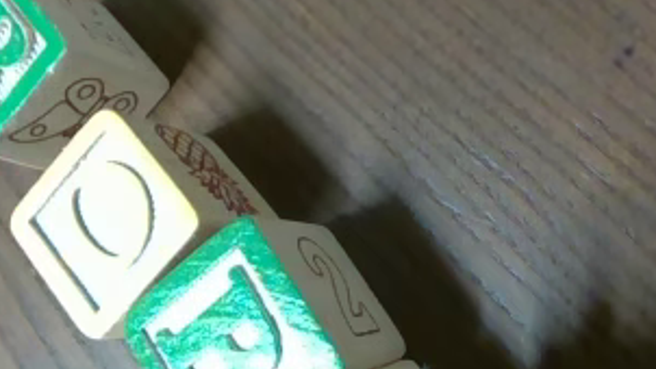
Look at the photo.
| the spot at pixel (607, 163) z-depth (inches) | 4.6 |
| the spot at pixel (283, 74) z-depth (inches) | 5.8 |
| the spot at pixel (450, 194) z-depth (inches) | 5.1 |
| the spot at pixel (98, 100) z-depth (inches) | 5.7 |
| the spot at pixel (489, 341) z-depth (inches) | 4.8 |
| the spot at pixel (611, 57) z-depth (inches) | 4.7 |
